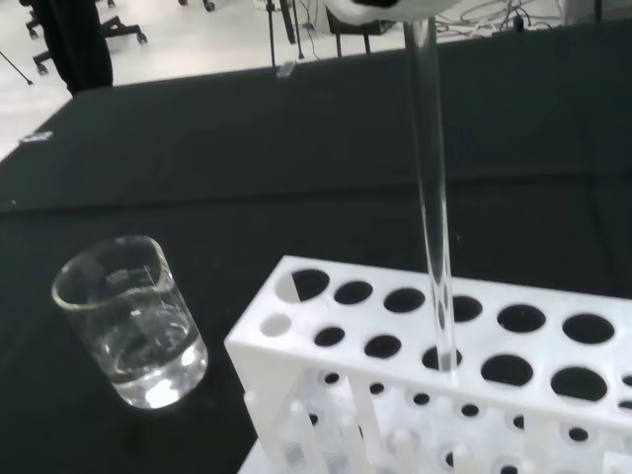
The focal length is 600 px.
Work out how far point (133, 15) is from the camera's viewpoint. [inches]
165.9 inches
I need to know which of point (566, 39) and point (574, 207) is farther from the camera.
point (566, 39)
does the camera sit more than 300 inches from point (298, 51)
no
Is it point (243, 165) or point (34, 323) that's closer to the camera?
point (34, 323)
Along the viewing direction, how far away is point (211, 388)? [inches]
16.1 inches
